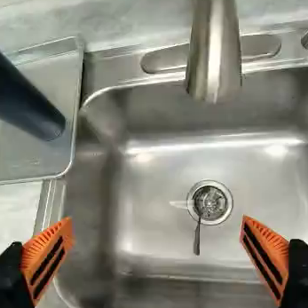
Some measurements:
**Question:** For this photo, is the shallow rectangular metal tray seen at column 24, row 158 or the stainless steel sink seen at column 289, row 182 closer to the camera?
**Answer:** The shallow rectangular metal tray

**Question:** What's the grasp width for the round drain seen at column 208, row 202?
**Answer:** 10.7 centimeters

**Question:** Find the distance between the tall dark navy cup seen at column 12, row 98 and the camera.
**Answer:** 30.4 centimeters

